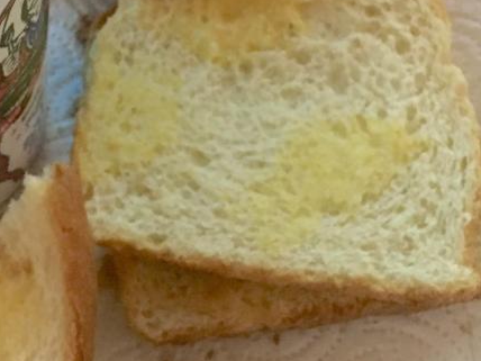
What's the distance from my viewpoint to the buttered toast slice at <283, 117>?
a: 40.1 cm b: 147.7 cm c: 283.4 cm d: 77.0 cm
a
